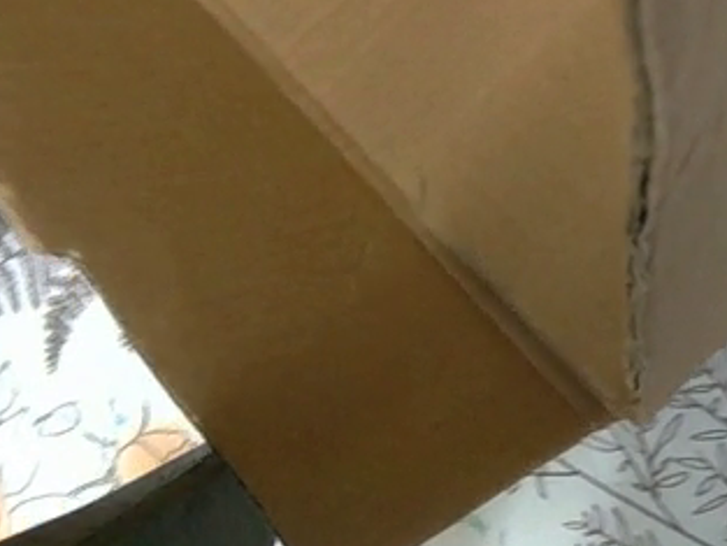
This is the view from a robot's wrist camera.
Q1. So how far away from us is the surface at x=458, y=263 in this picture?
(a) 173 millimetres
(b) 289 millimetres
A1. a

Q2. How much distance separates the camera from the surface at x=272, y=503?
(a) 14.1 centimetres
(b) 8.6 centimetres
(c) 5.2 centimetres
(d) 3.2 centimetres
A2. a

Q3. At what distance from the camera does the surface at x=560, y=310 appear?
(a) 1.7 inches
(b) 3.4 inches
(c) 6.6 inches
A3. c

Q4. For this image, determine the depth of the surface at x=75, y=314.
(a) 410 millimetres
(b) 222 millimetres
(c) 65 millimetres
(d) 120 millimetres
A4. b

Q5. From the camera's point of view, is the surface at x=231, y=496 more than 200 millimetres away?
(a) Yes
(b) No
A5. b

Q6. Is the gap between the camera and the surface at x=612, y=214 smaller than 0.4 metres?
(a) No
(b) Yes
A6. b

